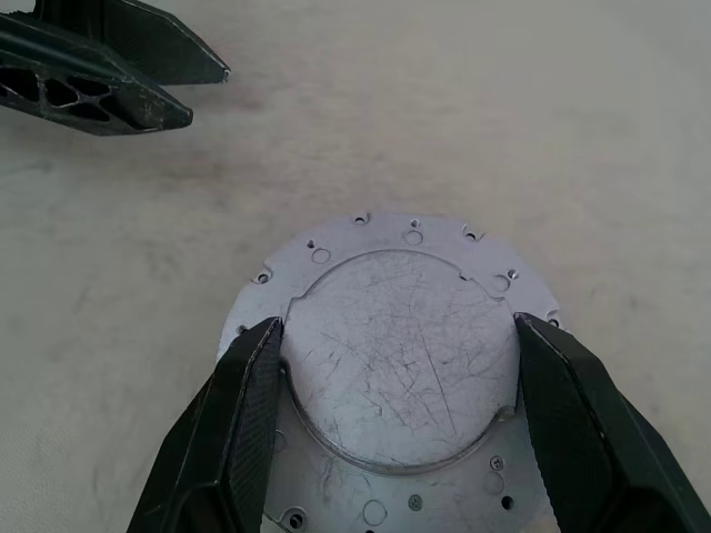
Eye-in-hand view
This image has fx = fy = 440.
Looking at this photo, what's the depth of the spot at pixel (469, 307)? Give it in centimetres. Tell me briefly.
Roughly 10.6 cm from the viewpoint.
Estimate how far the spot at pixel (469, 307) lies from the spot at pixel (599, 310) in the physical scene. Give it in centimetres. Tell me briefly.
Straight line: 6.2 cm.
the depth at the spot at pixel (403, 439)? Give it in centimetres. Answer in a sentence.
It's roughly 8.9 cm from the lens.
